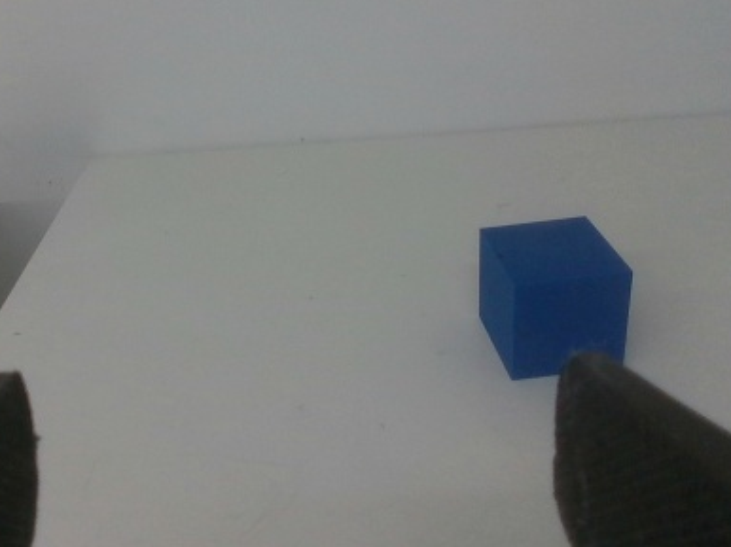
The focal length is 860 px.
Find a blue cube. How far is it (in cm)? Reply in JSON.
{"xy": [555, 296], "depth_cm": 36.4}
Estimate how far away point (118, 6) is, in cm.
60.8
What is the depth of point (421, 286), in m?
0.462
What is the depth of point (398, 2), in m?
0.595
